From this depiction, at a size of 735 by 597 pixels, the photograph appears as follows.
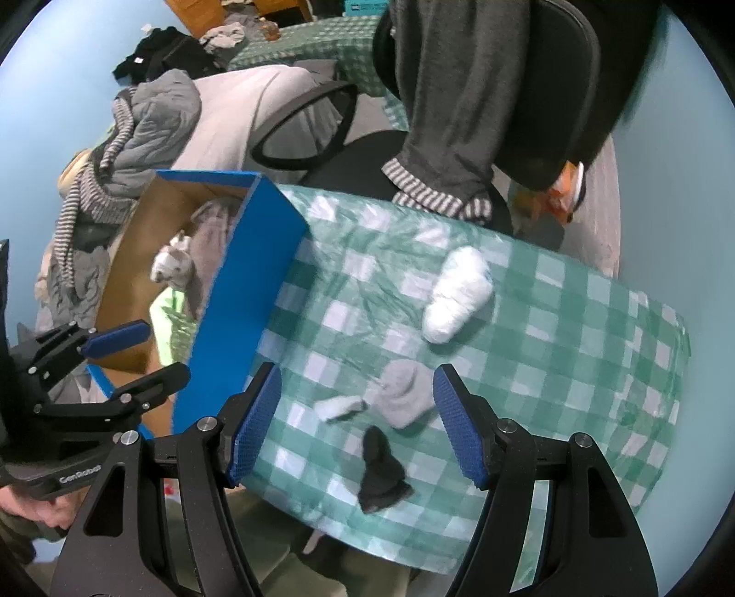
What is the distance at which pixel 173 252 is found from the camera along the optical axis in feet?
0.865

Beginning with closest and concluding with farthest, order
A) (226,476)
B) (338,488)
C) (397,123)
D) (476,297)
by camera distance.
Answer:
(226,476) < (476,297) < (338,488) < (397,123)

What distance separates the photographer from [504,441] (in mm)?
68

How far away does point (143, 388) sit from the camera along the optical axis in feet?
0.388

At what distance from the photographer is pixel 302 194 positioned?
354mm

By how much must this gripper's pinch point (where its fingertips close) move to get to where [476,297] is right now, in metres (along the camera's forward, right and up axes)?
(0.107, 0.106, 0.037)

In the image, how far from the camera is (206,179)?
0.909 feet

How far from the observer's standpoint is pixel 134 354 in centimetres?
34.8

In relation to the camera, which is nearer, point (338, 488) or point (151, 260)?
point (338, 488)

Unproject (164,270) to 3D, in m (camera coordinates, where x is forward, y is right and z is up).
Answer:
(0.260, -0.210, 0.030)

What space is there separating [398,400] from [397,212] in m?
0.203

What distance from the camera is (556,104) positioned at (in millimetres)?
250

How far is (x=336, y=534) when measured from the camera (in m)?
0.243

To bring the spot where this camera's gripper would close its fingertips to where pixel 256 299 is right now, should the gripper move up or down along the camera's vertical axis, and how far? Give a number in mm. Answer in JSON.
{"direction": "up", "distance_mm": 35}

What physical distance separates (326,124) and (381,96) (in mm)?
420

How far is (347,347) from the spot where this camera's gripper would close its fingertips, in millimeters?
166

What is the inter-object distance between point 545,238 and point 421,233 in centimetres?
20.0

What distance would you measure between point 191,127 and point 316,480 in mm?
1271

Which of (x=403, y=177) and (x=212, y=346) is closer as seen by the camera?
(x=212, y=346)

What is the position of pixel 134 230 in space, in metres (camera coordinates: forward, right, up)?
(0.306, -0.315, 0.096)

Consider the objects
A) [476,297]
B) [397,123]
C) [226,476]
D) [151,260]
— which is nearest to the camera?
[226,476]

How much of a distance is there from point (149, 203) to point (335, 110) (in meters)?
1.195

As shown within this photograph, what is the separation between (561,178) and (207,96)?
1.480m

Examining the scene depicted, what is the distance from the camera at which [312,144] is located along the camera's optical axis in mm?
1123

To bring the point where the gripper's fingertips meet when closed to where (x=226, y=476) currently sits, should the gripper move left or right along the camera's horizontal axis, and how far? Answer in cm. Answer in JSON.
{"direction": "left", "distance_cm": 3.7}

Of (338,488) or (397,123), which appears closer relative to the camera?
(338,488)

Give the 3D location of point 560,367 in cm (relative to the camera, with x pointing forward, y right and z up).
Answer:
(23.3, 21.3, -7.2)
